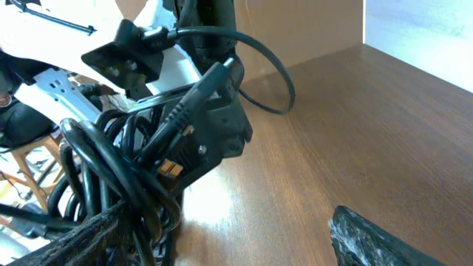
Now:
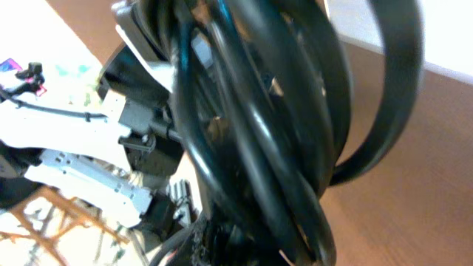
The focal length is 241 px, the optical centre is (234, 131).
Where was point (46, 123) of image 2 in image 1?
[46, 38]
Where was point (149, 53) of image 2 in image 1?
moved
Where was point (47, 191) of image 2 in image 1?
[52, 142]
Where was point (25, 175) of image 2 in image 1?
[16, 95]
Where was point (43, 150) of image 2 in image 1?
[40, 71]
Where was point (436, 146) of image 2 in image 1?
[450, 174]
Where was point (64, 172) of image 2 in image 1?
[56, 99]
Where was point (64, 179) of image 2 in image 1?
[55, 109]
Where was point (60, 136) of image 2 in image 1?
[57, 54]
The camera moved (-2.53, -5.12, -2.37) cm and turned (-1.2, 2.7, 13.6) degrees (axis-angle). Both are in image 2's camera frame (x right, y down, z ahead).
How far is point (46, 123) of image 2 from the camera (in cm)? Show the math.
In image 1: (46, 38)
Lens distortion: small
Corrected for the turn = (46, 38) rotated by (1.2, -2.7, -13.6) degrees = (7, 79)
Parallax in y = 79 - 123 = -44 px
Pixels from centre = 79 - 131 = -52 px
Depth = (focal length × move down - pixels from centre × move ahead) / parallax = (241 × (-5.12) - (-52) × (-2.37)) / (-44) = (-1233.92 - 123.24) / (-44) = -1357.16 / (-44) = 30.8 cm
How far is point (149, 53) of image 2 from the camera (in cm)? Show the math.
In image 1: it moved, so can't triangulate
Depth by eye ≈ 16.9 cm
